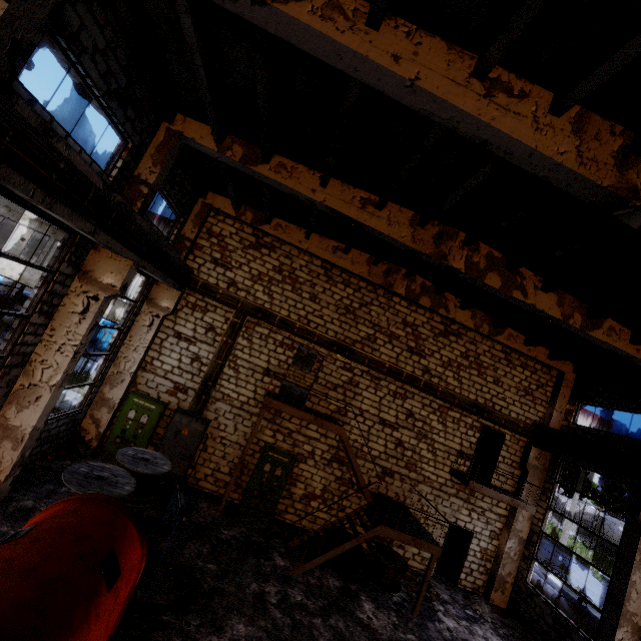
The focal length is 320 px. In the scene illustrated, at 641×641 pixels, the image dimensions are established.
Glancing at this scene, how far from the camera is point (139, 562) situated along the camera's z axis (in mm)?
5680

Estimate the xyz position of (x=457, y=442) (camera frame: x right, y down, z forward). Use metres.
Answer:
(5.89, 5.24, 13.81)

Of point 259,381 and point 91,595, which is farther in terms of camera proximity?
point 259,381

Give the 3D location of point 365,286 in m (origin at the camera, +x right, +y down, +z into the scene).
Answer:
(1.92, -1.45, 13.83)

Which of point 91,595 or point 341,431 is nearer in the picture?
point 91,595

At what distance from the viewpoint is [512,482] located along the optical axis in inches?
552

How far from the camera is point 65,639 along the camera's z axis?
12.3 ft

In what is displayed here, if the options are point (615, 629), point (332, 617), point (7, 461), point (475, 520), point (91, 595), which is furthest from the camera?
point (475, 520)

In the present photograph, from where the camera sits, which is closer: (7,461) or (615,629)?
(7,461)

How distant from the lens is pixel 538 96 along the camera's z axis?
488 centimetres

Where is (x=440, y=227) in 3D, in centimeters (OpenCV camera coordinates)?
(352, -272, 941)

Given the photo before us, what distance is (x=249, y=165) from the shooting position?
8.73 meters

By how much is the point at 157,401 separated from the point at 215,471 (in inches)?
137

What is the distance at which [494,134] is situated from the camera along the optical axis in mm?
4840

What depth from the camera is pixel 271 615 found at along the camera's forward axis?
779 centimetres

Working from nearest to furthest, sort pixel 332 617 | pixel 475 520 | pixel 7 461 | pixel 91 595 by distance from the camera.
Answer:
pixel 91 595, pixel 7 461, pixel 332 617, pixel 475 520

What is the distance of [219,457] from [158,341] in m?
5.07

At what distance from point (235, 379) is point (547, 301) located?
11.0 meters

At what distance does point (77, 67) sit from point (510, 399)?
1742cm

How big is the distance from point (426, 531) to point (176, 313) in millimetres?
12117

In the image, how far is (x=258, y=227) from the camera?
42.6 ft

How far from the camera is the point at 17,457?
289 inches

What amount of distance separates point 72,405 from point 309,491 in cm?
1229
